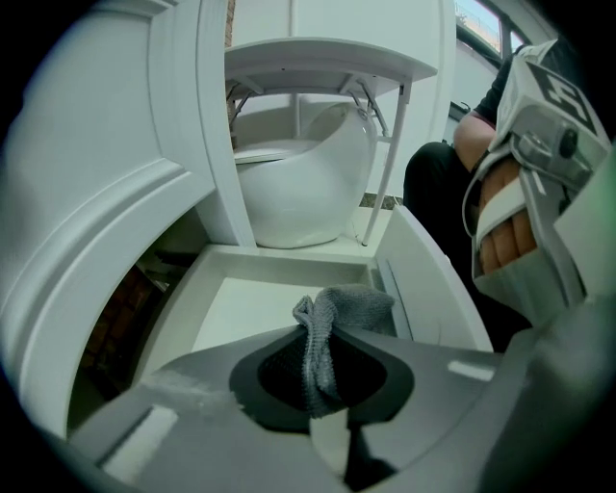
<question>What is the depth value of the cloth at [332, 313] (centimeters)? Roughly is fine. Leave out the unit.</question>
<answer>11</answer>
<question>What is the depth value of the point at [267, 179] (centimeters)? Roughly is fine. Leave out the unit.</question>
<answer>43</answer>
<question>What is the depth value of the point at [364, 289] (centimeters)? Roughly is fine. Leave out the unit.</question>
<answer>12</answer>
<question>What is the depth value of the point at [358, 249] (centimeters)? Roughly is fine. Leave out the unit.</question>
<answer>73</answer>
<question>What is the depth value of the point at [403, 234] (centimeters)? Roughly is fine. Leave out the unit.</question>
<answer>12</answer>
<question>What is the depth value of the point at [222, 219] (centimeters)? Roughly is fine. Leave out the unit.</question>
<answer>17</answer>
